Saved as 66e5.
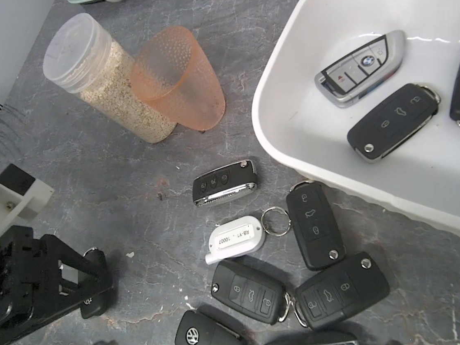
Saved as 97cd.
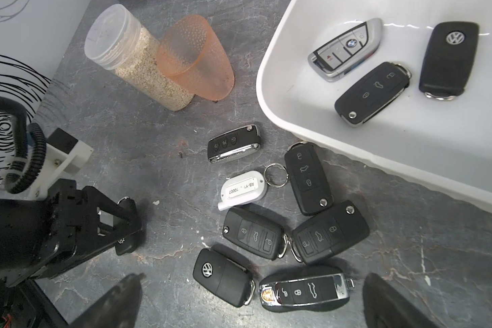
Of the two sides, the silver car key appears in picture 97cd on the right.
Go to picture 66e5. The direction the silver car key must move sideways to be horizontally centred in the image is left.
